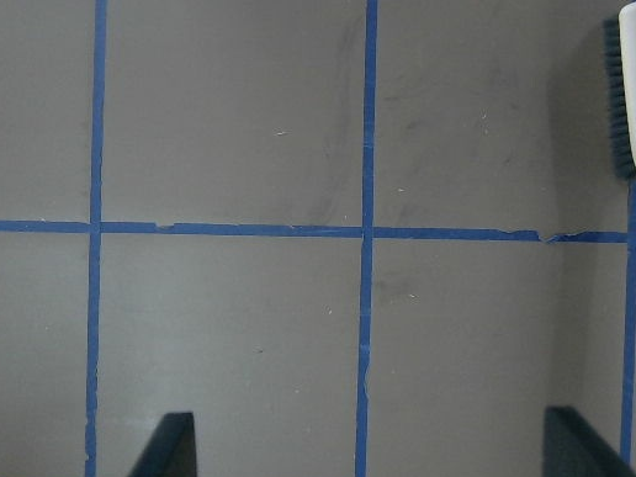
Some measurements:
| distance from camera to the surface at 286,228 | 51.4 centimetres. |
| the surface at 391,414 distance from lens | 52.1 centimetres. |
| 3D dist the surface at 476,69 to the surface at 86,228 | 37.7 centimetres. |
| depth at the surface at 269,321 | 51.9 centimetres. |
| camera-to-surface at 476,69 distance | 50.4 centimetres. |
| distance between the surface at 563,153 and the surface at 270,63 | 27.4 centimetres. |
| the surface at 86,228 observed depth | 51.7 centimetres. |
